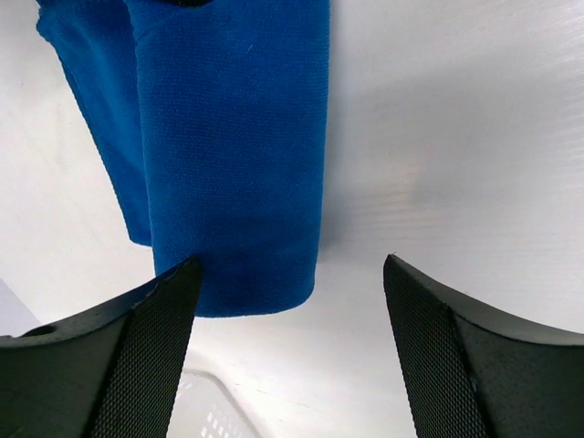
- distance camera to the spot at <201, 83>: 13.0 cm
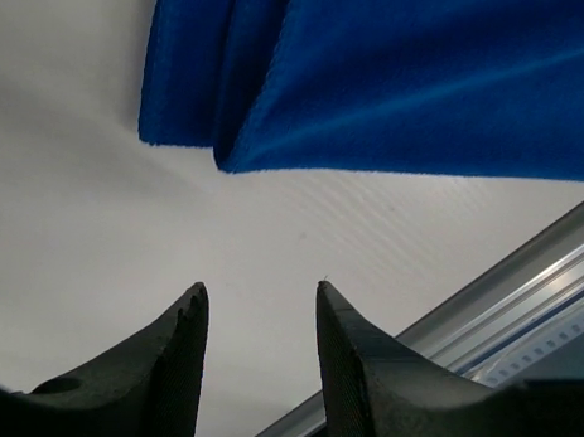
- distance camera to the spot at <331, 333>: 11.6 cm
